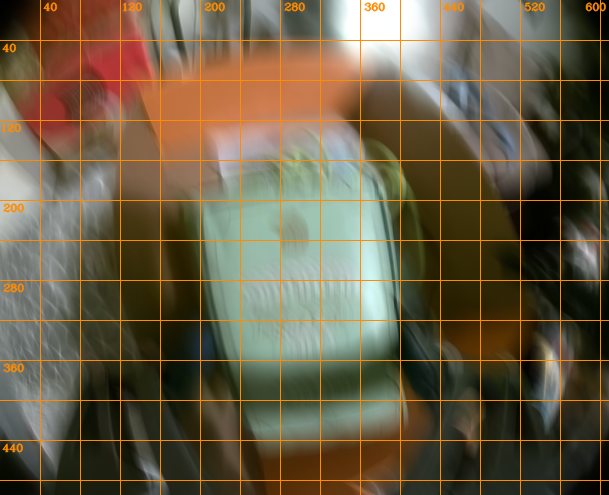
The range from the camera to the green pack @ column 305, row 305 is 8.6 centimeters.
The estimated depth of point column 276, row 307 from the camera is 8.5 centimeters.
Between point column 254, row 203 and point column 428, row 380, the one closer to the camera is point column 428, row 380.
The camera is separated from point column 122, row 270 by 8.4 centimeters.
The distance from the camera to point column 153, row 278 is 11.5 centimeters.
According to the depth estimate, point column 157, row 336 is 9.4 centimeters from the camera.
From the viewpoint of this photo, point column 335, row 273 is 8.7 centimeters away.
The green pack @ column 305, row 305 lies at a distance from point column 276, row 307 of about 1.0 centimeters.
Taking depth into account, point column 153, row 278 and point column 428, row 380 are 14.3 centimeters apart.
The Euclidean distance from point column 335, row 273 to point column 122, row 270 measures 9.5 centimeters.
